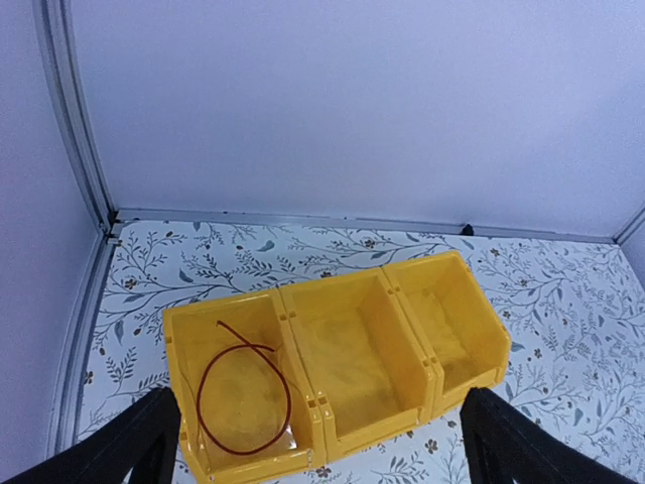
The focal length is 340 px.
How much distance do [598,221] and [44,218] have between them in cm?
105.2

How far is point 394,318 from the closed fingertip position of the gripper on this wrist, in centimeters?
27.1

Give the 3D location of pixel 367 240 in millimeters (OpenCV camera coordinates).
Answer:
(72, 5, 511)

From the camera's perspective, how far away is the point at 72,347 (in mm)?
343

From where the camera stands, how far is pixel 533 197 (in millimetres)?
558

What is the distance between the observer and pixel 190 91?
35.9 cm

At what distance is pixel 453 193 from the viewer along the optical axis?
0.54m

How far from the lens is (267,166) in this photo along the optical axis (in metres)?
0.46

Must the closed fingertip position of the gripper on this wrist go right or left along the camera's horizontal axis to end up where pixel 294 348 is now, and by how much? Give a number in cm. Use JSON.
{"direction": "left", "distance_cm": 2.3}

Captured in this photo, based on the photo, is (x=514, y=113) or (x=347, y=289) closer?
(x=347, y=289)

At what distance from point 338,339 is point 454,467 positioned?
0.696ft

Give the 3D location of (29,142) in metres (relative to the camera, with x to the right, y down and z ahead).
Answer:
(-0.314, -0.103, 0.271)

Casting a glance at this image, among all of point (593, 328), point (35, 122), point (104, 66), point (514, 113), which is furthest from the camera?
point (593, 328)

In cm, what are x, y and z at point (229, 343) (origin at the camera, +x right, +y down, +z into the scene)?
(-10.2, 12.0, 36.7)

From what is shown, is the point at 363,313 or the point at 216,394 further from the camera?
the point at 363,313

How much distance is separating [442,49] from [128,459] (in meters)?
0.44

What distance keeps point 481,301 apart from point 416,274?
8.9 centimetres

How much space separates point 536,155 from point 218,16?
509 millimetres

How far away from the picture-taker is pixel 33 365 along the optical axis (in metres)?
0.28

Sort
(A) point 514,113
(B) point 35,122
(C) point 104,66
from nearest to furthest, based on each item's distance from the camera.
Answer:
(B) point 35,122, (C) point 104,66, (A) point 514,113

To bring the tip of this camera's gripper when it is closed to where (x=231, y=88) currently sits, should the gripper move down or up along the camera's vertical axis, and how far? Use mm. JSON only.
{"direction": "up", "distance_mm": 224}

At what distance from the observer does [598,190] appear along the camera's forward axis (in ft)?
1.82

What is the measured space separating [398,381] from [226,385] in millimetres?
190

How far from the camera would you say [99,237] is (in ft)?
1.50

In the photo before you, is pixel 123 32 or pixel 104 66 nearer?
pixel 123 32

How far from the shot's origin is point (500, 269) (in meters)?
0.53

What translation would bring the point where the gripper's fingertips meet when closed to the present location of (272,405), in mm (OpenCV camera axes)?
(-50, 126, 238)
